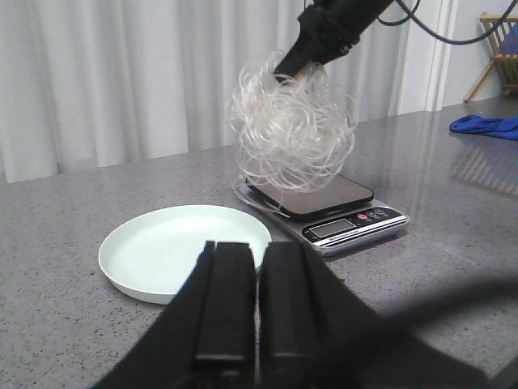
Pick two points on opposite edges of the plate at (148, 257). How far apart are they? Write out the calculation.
True span: about 18.0 cm
Opposite edges: (108, 277), (256, 218)
Span in the image = sqrt((256 - 108)^2 + (277 - 218)^2) = 159 px
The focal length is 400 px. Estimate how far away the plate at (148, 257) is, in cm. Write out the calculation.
Distance = focal length * true span / span in the image = 400 * 18.0 / 159 = 45.3 cm
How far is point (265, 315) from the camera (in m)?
0.09
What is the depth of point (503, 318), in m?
0.36
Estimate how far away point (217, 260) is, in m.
0.10
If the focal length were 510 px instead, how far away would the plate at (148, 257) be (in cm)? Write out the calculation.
Distance = focal length * true span / span in the image = 510 * 18.0 / 159 = 57.7 cm
